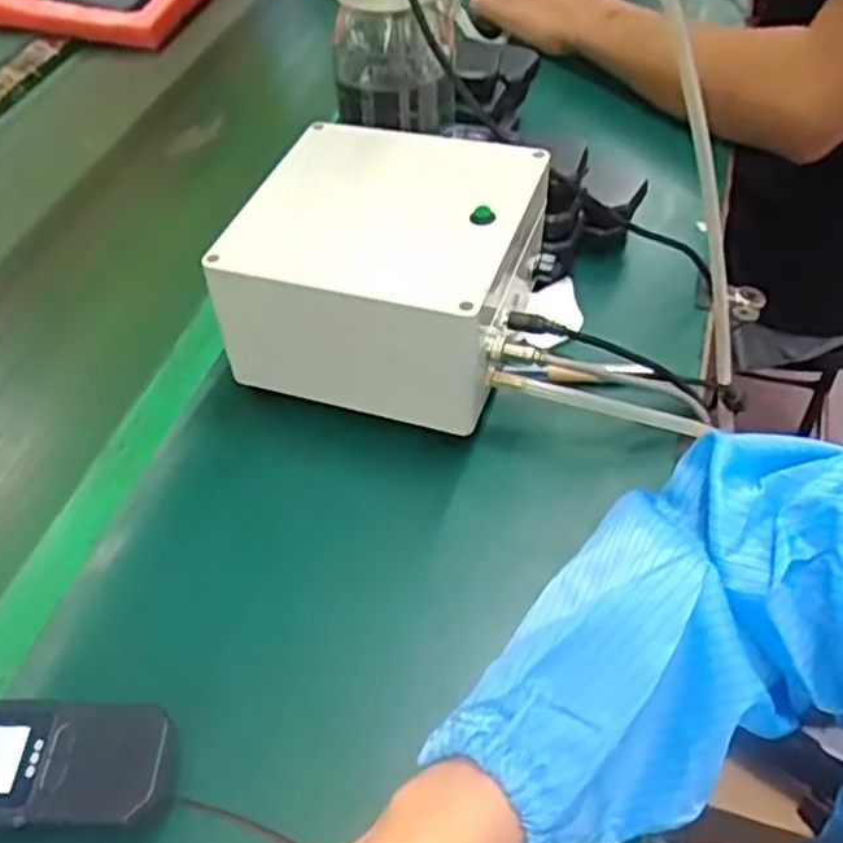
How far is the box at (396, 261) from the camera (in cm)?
49.9
